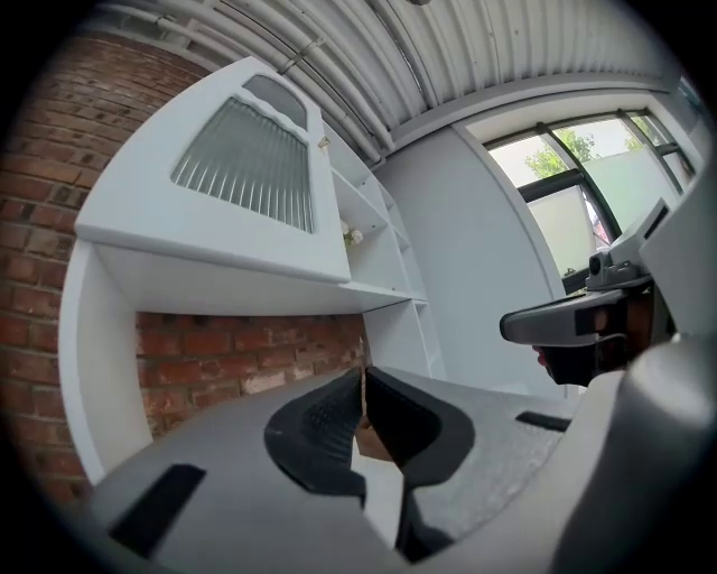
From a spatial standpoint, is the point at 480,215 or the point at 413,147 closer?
the point at 480,215

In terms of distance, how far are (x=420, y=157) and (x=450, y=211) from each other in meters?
0.662

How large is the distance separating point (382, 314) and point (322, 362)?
0.296 m

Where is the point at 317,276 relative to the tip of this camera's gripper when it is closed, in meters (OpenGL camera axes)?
(-0.064, 0.064, -0.107)

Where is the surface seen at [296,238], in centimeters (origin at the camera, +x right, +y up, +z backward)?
(-7.9, 5.7, -19.9)

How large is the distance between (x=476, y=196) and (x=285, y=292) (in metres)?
1.409

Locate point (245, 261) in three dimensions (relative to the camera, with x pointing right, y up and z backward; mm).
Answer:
(-107, 21, -140)

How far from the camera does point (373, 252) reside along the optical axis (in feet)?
2.308

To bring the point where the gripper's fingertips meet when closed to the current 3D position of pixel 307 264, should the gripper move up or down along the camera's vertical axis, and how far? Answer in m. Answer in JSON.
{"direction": "up", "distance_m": 0.079}

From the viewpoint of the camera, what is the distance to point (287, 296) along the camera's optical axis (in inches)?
10.40

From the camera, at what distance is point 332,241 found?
0.837 ft

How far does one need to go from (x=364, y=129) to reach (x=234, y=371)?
180.6cm

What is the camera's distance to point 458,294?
40.66 inches

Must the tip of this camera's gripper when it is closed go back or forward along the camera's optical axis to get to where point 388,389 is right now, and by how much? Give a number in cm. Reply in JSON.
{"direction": "back", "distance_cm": 3.0}

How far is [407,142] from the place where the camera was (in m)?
1.322

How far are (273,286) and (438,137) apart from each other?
75.74 inches

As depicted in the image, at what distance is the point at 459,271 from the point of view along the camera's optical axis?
3.425 ft

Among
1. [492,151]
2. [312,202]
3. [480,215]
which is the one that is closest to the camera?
[312,202]

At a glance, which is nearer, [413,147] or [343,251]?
[343,251]

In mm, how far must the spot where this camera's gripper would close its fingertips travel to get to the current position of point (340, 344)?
592

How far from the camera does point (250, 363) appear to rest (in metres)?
0.364

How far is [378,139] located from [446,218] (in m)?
0.875

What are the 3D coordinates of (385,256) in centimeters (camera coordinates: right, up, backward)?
(10.3, 11.4, -67.2)

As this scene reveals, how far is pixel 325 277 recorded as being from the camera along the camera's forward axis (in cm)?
22.9

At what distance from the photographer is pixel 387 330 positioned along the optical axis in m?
0.653

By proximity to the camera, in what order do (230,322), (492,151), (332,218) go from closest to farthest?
(332,218) → (230,322) → (492,151)

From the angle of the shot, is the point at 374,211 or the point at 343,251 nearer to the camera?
the point at 343,251
